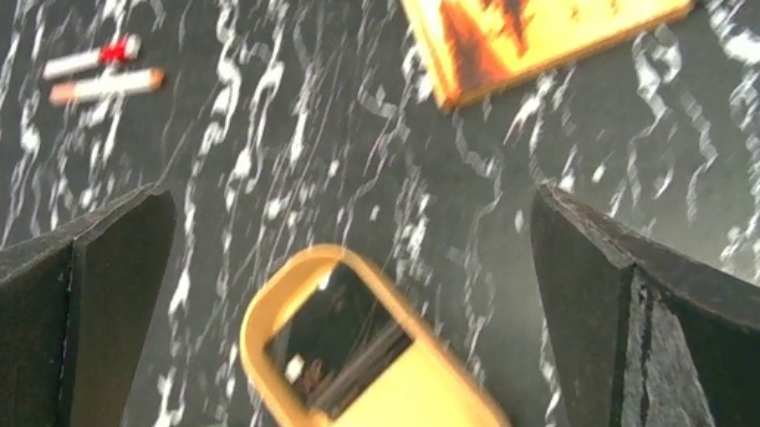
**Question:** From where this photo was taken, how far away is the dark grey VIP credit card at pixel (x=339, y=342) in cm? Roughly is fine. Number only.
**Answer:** 41

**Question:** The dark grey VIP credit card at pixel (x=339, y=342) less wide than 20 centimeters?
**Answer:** Yes.

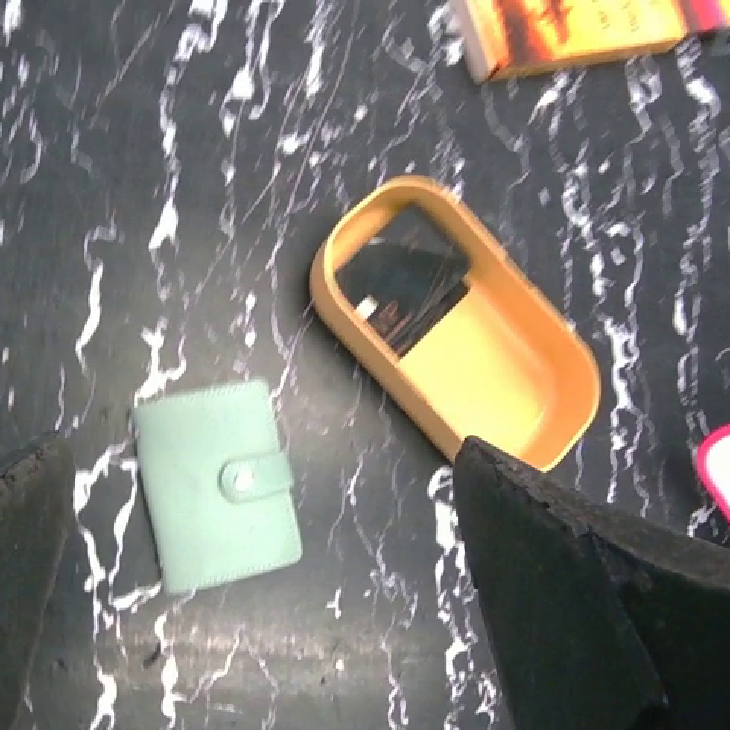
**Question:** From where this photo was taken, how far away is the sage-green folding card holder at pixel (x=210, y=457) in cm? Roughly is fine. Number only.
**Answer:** 36

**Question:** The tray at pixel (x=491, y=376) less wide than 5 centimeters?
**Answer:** No.

